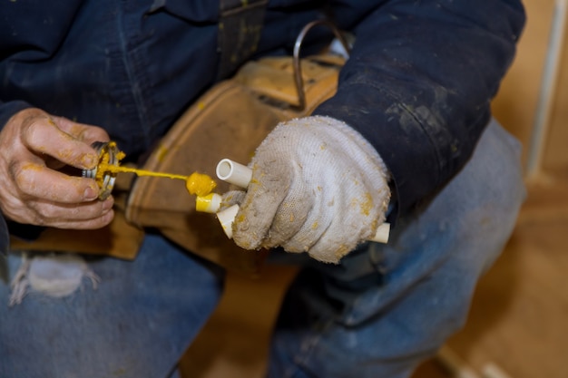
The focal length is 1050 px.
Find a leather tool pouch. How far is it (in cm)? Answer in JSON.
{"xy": [201, 152], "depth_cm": 83.9}
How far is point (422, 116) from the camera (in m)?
0.781
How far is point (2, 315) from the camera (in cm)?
85.0
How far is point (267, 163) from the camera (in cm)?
70.2
